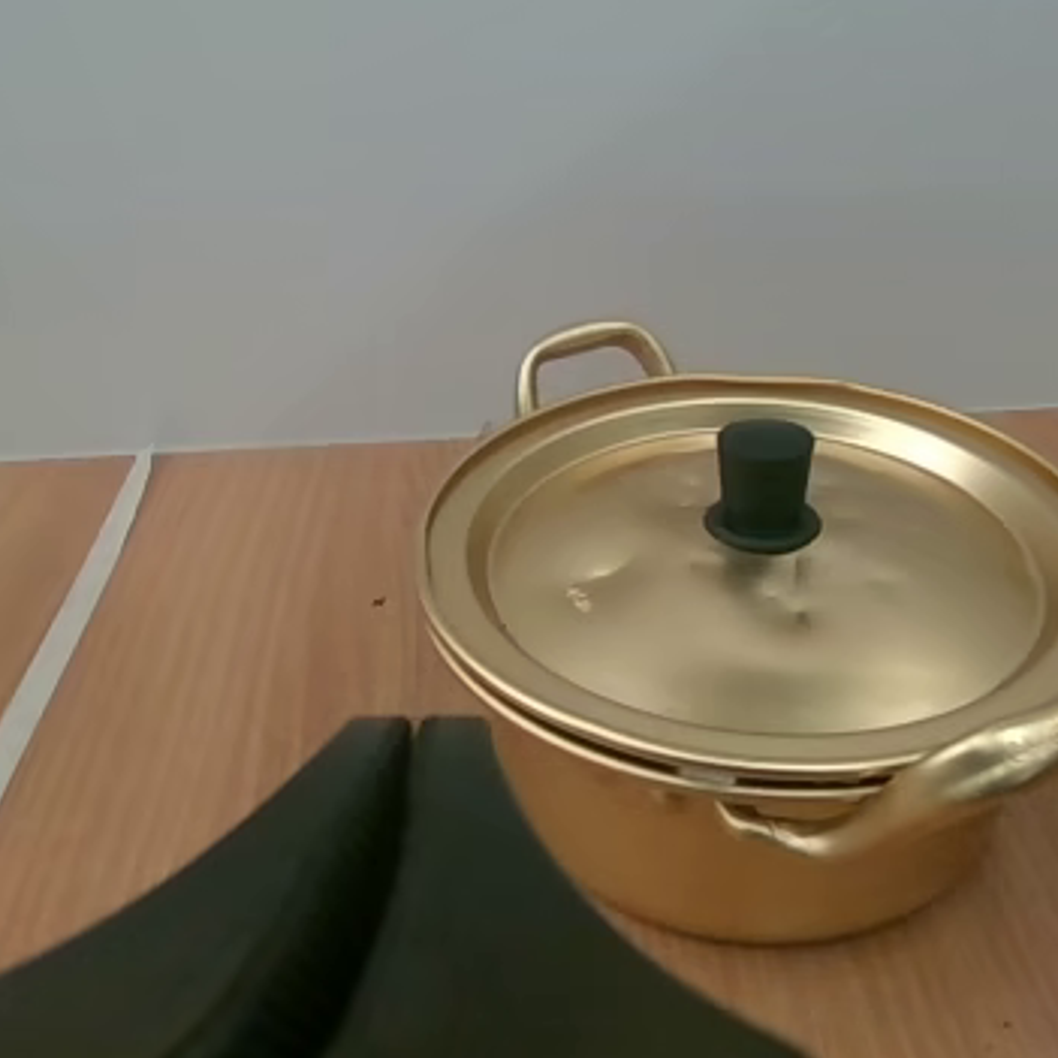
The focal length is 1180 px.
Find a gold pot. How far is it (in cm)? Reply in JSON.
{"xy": [773, 628], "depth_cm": 25.5}
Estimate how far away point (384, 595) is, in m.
0.400
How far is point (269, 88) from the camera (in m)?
0.422
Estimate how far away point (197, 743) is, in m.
0.338
